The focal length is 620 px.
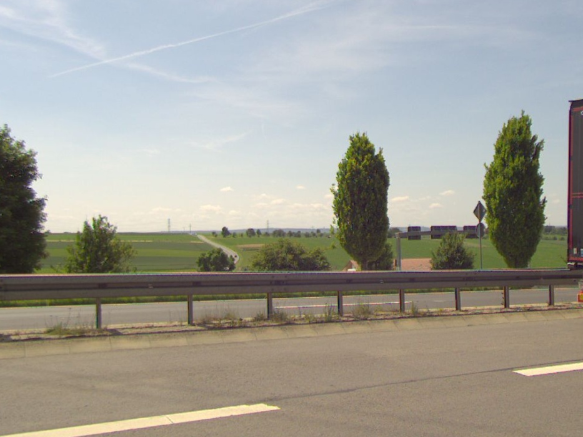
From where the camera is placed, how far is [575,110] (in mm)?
10993

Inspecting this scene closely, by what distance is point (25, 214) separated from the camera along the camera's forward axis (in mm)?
37806

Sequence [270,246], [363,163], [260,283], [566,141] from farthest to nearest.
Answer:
[270,246] → [363,163] → [566,141] → [260,283]

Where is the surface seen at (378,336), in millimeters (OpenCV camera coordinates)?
(1285, 1664, 8866)

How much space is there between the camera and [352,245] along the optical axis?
1216 inches

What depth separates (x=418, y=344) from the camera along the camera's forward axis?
26.6ft

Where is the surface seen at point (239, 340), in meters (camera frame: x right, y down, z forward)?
(-0.72, 1.65, 8.61)

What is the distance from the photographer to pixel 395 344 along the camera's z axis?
8275 mm

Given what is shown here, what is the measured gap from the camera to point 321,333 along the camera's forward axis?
9.20m

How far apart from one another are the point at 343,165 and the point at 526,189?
11.0 meters

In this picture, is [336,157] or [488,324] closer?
[488,324]

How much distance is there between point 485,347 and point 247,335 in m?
3.30

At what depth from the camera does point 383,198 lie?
102ft

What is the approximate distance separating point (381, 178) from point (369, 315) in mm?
21359

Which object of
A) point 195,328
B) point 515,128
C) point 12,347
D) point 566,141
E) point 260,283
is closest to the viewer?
point 12,347

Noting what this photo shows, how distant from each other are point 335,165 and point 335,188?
1194 millimetres

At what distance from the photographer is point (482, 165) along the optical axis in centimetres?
3562

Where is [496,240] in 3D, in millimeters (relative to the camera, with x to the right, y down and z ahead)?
(11815, 1178, 34831)

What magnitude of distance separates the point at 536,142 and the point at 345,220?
12.9 metres

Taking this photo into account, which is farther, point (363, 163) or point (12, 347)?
point (363, 163)

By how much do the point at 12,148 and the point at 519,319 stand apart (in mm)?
34637

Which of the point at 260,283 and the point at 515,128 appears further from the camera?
the point at 515,128

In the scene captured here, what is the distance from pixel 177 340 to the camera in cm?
832
